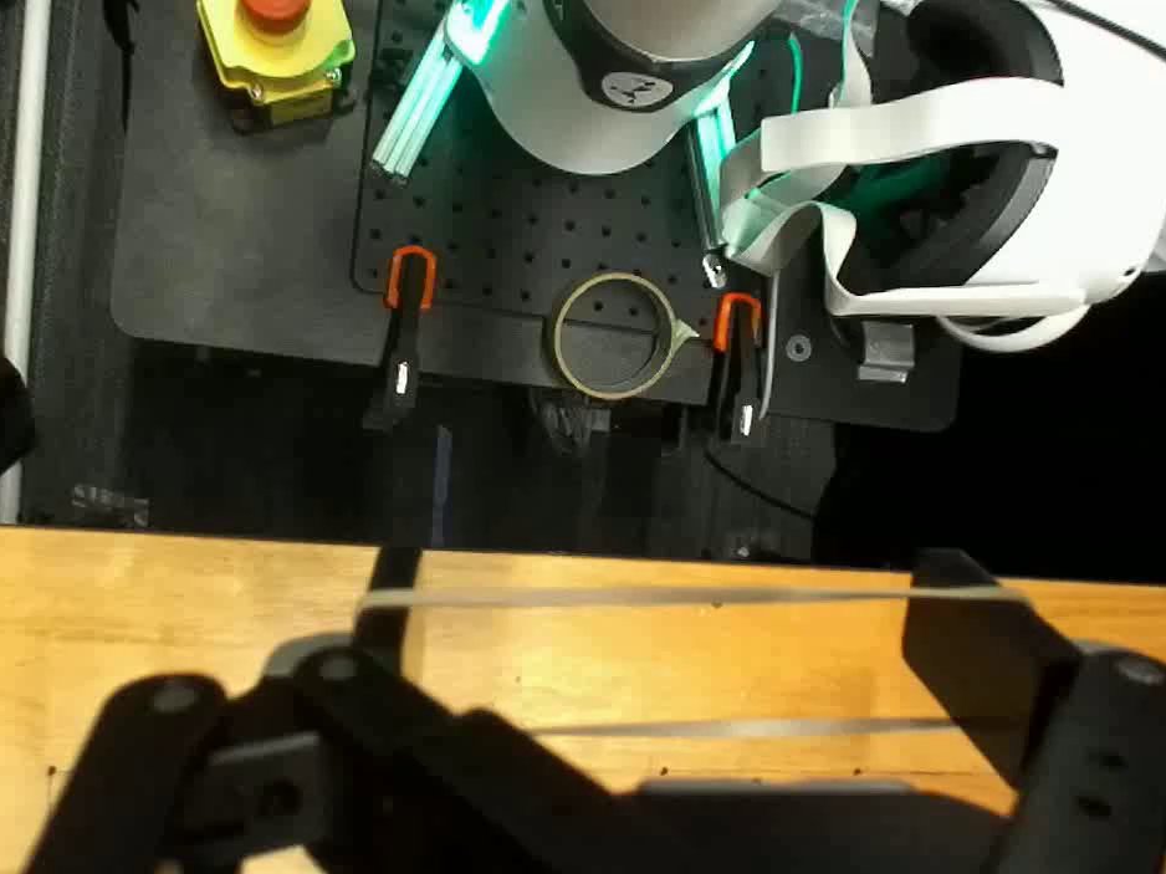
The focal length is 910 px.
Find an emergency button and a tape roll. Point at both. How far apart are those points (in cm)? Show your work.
Emergency button: pixel (277, 61), depth ≈ 53.7 cm
Tape roll: pixel (614, 387), depth ≈ 62.9 cm
Difference in the image plane ≈ 28.0 cm
Depth difference = 62.9 - 53.7 = 9.2 cm
Total distance = sqrt(difference in the image plane^2 + depth difference^2) = sqrt(28.0^2 + 9.2^2) = 29.5 cm
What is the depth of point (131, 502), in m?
1.439
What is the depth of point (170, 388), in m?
1.446
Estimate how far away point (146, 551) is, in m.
0.563
